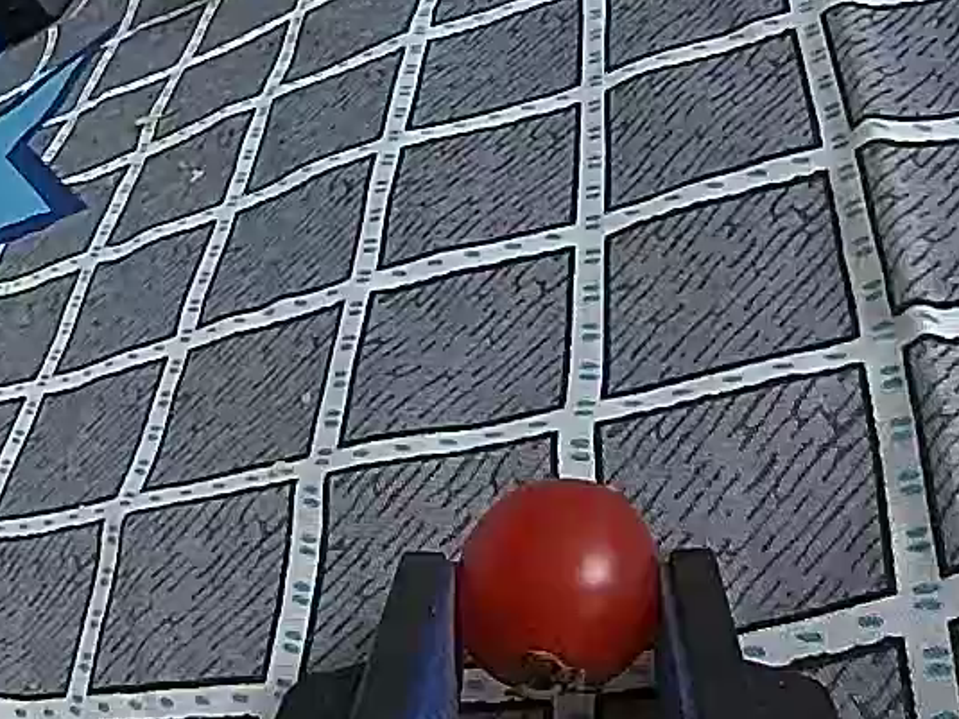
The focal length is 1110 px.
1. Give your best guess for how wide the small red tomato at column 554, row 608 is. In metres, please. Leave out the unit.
0.021
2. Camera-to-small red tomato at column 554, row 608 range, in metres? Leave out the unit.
0.108
